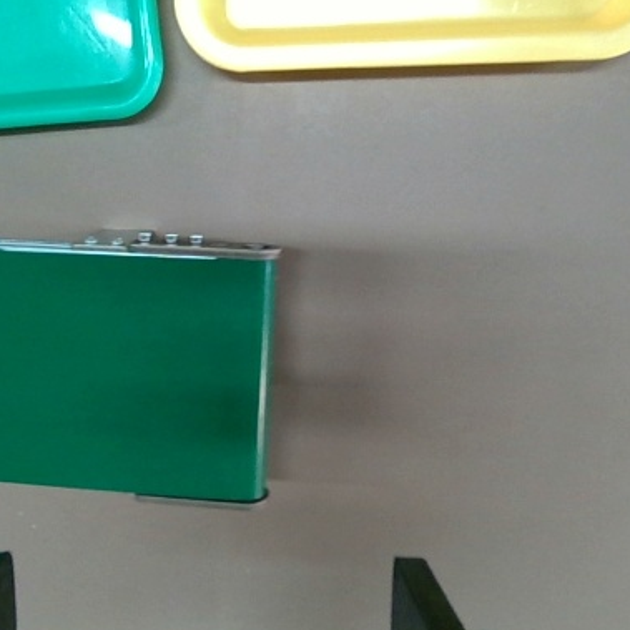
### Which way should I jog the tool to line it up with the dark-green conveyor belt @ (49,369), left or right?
I'm going with left.

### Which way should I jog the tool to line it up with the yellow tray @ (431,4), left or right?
I'm going with right.

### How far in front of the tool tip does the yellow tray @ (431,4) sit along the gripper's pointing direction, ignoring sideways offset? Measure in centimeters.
Around 22.4 centimeters forward.

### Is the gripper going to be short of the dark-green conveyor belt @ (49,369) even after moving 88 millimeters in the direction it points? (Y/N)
Y

